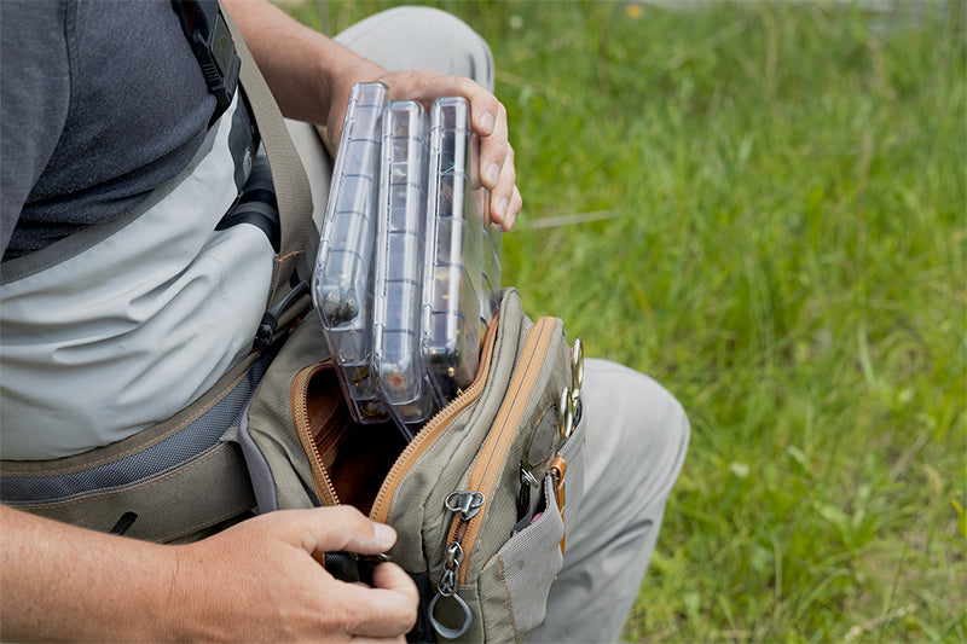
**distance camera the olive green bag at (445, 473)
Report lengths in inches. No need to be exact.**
around 29 in

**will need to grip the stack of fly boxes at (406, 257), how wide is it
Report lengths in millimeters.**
around 102 mm

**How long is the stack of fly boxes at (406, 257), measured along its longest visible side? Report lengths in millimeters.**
around 186 mm

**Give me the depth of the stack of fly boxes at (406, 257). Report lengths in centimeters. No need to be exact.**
around 76 cm

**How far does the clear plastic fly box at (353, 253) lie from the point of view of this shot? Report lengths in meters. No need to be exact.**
around 0.74 m

